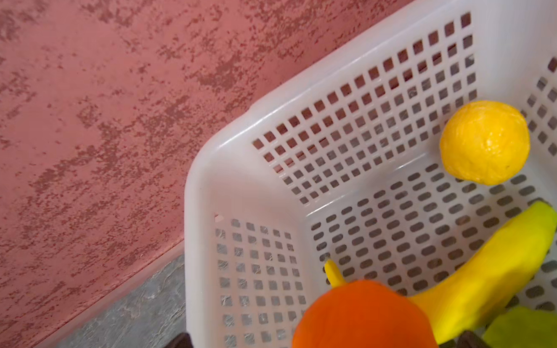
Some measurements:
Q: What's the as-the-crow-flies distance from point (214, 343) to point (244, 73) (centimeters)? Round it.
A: around 18 cm
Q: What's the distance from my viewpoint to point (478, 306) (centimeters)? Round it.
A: around 14 cm
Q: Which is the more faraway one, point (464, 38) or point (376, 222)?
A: point (376, 222)
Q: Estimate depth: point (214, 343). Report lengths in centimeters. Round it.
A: around 15 cm
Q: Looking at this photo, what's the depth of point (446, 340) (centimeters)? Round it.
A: around 15 cm
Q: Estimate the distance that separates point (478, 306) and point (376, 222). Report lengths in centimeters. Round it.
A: around 10 cm
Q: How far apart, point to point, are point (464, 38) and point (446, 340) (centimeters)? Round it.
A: around 18 cm
